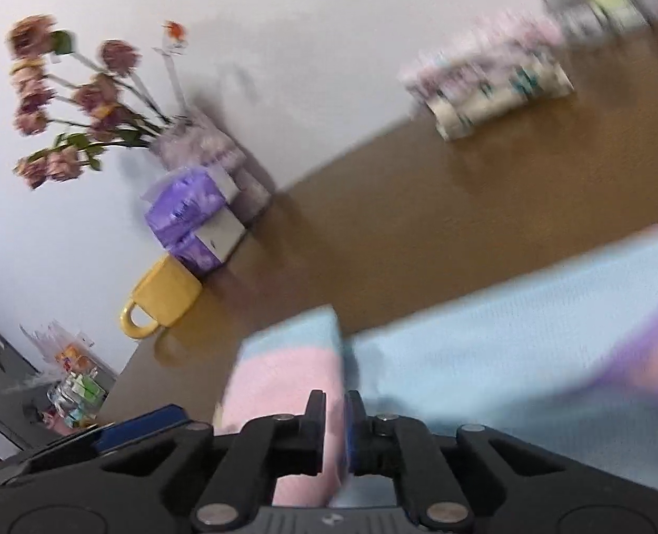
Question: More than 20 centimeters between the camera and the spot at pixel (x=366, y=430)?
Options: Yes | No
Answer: No

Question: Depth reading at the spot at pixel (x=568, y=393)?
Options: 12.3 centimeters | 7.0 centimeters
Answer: 12.3 centimeters

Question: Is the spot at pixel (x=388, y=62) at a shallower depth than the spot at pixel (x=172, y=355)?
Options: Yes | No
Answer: No

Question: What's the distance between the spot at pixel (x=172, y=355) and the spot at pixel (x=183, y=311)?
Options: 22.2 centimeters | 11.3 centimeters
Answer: 11.3 centimeters

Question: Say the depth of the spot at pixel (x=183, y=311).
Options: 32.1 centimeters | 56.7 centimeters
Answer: 56.7 centimeters

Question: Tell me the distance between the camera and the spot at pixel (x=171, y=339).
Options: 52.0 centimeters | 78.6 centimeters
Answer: 52.0 centimeters

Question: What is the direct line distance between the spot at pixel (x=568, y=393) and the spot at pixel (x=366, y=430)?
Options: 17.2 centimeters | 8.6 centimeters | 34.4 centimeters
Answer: 8.6 centimeters

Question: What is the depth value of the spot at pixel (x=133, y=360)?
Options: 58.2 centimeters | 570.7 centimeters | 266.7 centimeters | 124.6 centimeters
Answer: 58.2 centimeters

